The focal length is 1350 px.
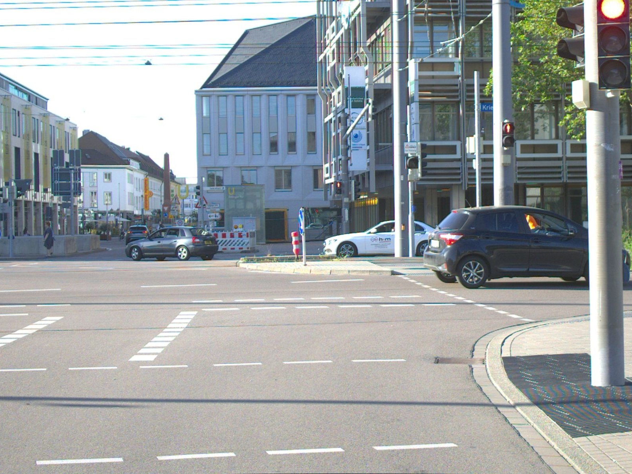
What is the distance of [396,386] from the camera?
38.4 feet

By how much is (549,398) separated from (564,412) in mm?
827

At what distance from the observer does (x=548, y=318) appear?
62.2 ft

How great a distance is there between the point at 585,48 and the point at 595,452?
52747 mm

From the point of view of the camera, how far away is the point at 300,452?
28.1ft

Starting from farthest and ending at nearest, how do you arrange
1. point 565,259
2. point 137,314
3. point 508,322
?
1. point 565,259
2. point 137,314
3. point 508,322

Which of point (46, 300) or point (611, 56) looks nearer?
point (46, 300)

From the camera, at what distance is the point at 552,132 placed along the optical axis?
231 feet

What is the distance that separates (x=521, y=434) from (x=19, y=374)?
5352 mm

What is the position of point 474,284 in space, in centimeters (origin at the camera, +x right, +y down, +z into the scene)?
(299, 90, 2544)

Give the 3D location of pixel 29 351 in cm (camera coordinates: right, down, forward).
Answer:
(-310, 123, 1469)

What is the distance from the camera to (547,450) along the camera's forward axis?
28.2 ft

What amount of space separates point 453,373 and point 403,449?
13.5ft

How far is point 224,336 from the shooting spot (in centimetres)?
1646

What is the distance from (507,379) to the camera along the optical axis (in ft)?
40.4

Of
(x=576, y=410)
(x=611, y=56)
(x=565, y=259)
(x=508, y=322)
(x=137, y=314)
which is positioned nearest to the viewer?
(x=576, y=410)

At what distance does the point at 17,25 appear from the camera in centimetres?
3664

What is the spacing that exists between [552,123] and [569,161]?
192 inches

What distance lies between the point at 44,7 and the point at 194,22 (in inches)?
192

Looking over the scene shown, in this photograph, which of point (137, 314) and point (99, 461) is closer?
point (99, 461)

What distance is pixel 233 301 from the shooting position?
22234 millimetres

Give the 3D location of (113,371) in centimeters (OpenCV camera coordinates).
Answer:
(-191, 126, 1277)
